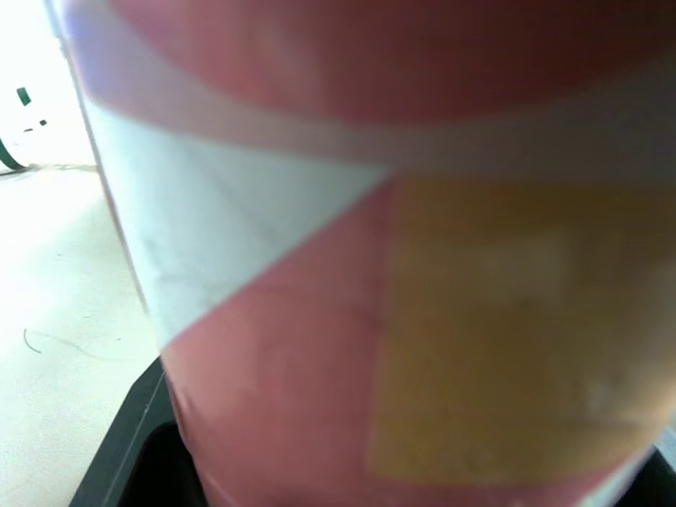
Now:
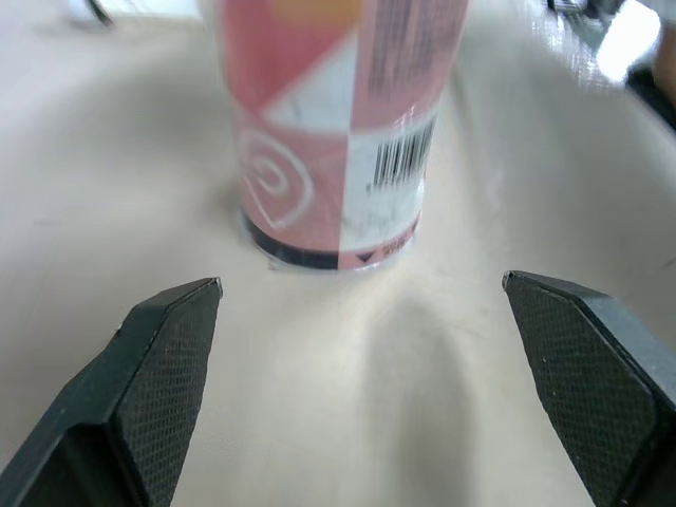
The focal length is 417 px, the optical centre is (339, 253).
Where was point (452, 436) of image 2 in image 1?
out of view
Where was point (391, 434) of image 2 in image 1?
out of view
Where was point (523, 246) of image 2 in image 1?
out of view
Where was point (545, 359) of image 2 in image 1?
on the gripper
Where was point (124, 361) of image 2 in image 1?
on the gripper
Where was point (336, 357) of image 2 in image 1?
out of view
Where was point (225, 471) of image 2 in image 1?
out of view
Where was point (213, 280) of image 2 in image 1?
out of view
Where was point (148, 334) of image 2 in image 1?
on the gripper
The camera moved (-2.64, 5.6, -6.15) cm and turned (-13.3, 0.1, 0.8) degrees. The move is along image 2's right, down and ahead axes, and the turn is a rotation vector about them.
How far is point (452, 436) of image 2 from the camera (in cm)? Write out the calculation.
Same point in image 1: out of view, so can't triangulate
Depth ≈ 10.0 cm
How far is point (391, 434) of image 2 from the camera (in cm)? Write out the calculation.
Same point in image 1: out of view, so can't triangulate
Depth ≈ 9.9 cm
